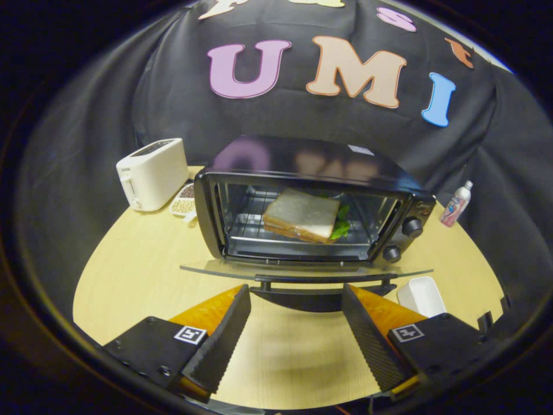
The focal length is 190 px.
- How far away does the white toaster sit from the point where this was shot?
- 40.8 centimeters
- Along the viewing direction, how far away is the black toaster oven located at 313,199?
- 33.7 centimeters
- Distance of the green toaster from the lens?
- The camera can't see the green toaster from here.
